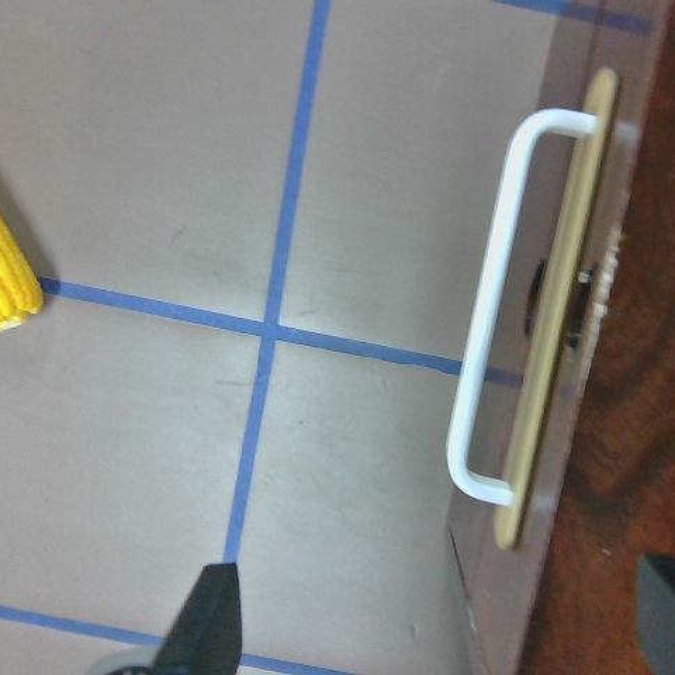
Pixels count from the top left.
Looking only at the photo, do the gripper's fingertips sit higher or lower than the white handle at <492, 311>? Lower.
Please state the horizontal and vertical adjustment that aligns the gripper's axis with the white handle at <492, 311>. 3.6 cm to the right, 5.5 cm up.
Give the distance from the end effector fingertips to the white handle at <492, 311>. 15.7 cm.
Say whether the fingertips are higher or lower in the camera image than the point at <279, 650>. Higher.
